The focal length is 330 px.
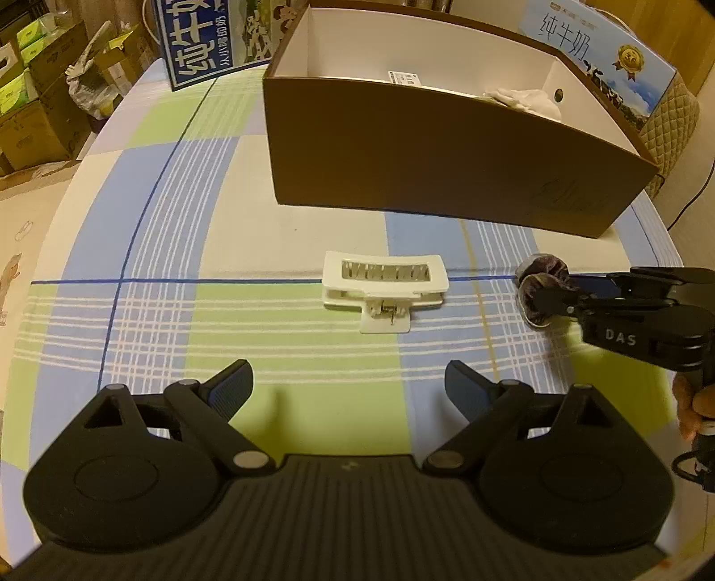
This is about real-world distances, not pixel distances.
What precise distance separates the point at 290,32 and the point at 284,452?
331 millimetres

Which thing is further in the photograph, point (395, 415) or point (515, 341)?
point (515, 341)

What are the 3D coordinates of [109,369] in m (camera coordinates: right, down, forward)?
(-0.174, 0.062, 0.190)

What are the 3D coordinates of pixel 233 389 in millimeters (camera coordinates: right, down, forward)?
(-43, 39, 115)

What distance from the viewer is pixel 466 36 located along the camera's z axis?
0.314 metres

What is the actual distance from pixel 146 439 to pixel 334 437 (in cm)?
14.9

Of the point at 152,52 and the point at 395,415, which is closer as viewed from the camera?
the point at 395,415

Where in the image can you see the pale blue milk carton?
(599, 54)

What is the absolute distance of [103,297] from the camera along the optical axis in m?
0.215

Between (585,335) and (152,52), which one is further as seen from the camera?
(152,52)

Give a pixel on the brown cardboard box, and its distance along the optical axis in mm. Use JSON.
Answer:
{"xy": [447, 152], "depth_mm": 215}

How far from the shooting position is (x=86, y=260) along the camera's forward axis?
228 mm

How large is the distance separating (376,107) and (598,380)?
274 millimetres

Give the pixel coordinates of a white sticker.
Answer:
(405, 78)

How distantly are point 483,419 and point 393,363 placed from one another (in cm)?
14.3

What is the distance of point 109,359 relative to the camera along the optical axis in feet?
0.635

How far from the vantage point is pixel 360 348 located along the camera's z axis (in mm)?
220

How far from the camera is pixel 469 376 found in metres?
0.116

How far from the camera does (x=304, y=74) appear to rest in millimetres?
343

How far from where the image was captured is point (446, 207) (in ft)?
0.881
